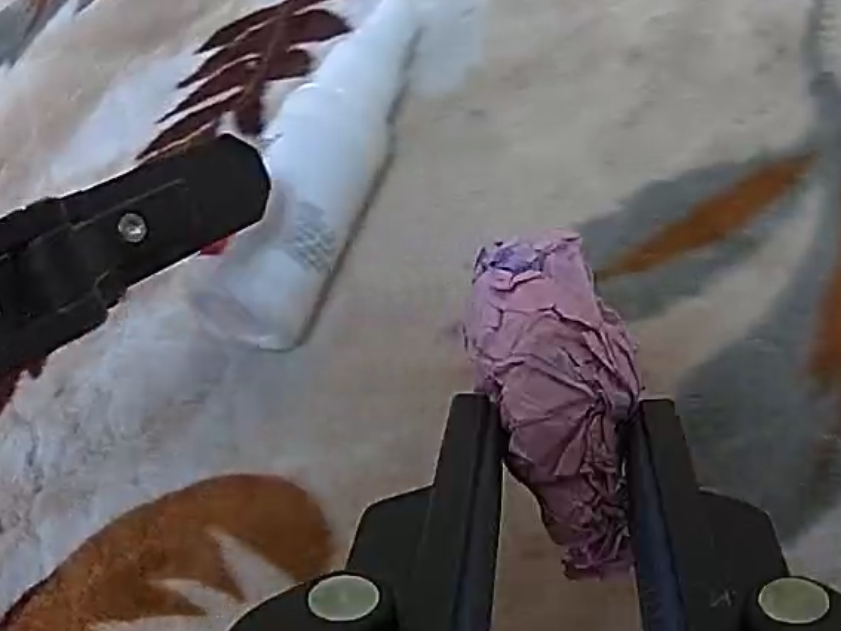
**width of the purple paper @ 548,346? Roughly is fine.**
0.02 m

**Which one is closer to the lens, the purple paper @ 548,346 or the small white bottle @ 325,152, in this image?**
the purple paper

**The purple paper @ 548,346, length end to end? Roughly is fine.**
0.05 m

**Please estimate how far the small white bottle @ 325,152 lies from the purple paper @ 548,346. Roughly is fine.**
0.12 m

